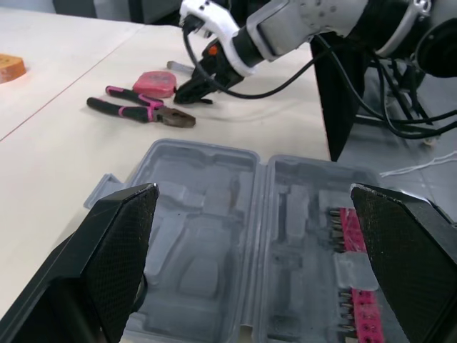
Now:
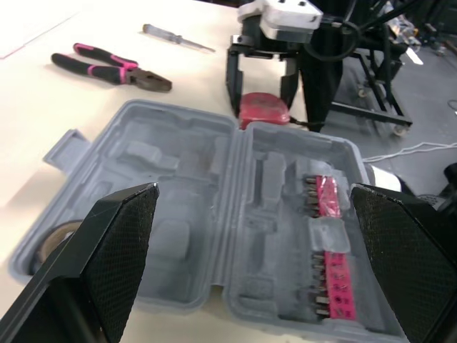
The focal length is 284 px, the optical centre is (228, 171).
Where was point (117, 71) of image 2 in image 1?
[145, 111]
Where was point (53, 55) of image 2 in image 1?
[88, 99]
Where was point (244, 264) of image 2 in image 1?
[271, 302]
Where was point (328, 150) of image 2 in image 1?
[351, 180]
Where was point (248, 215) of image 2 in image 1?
[274, 251]
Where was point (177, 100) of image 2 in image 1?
[201, 136]
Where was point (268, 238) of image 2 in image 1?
[294, 274]
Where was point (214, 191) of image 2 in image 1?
[240, 227]
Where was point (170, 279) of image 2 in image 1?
[201, 318]
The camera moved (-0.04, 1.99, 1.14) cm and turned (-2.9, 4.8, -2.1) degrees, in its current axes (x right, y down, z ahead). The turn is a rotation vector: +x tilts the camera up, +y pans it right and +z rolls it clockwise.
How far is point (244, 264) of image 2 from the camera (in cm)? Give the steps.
Match in image 1: (271, 302)
Lens distortion: small
With the camera's turn undone = (271, 302) rotated by (2.9, -4.8, 2.1) degrees = (242, 285)
Disparity in y = 285 - 264 = 21 px
Pixels from centre = 285 - 171 = 114 px
Depth = (focal length * move down - pixels from centre * move ahead) / disparity = (284 * 1.99 - 114 * 1.14) / 21 = (565.16 - 129.96) / 21 = 435.2 / 21 = 20.7 cm
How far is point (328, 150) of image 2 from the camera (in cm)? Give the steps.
Match in image 1: (351, 180)
Lens distortion: small
With the camera's turn undone = (351, 180) rotated by (2.9, -4.8, 2.1) degrees = (323, 169)
Disparity in y = 169 - 150 = 19 px
Pixels from centre = 169 - 171 = -2 px
Depth = (focal length * move down - pixels from centre * move ahead) / disparity = (284 * 1.99 - (-2) * 1.14) / 19 = (565.16 - (-2.28)) / 19 = 567.44 / 19 = 29.9 cm
